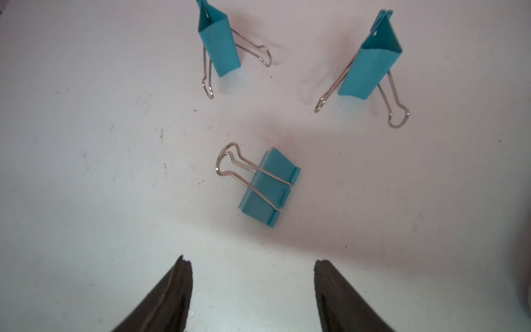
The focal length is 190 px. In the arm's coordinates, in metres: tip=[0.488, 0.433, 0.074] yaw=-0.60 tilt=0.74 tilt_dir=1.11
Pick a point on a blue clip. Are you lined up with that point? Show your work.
Blue clip: at (275, 176)
Spot straight below the gripper: (266, 252)
Offset right in the picture ≈ 0.009 m
Offset up in the picture ≈ 0.054 m
Picture right, in the arm's axes = (cos(yaw), sin(yaw)) = (cos(-0.60), sin(-0.60)) = (0.825, -0.565)
Picture up, in the arm's axes = (-sin(yaw), cos(yaw)) = (0.565, 0.825)
Move = offset right × picture right + offset up × picture up = 0.009 × (0.825, -0.565) + 0.054 × (0.565, 0.825) = (0.038, 0.039) m
New position = tip + move = (0.488, 0.433) + (0.038, 0.039) = (0.526, 0.472) m
Distance to move = √(0.038² + 0.039²) = 0.054 m
Lined up (within 0.02 m)? 0.054 ≥ 0.02, so no
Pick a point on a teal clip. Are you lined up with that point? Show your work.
Teal clip: at (214, 29)
Spot straight below the gripper: (266, 252)
Offset right in the picture ≈ -0.038 m
Offset up in the picture ≈ 0.168 m
Picture right, in the arm's axes = (cos(yaw), sin(yaw)) = (cos(-0.60), sin(-0.60)) = (0.825, -0.565)
Picture up, in the arm's axes = (-sin(yaw), cos(yaw)) = (0.565, 0.825)
Move = offset right × picture right + offset up × picture up = -0.038 × (0.825, -0.565) + 0.168 × (0.565, 0.825) = (0.064, 0.160) m
New position = tip + move = (0.488, 0.433) + (0.064, 0.160) = (0.552, 0.593) m
Distance to move = √(0.064² + 0.160²) = 0.172 m
Lined up (within 0.02 m)? 0.172 ≥ 0.02, so no
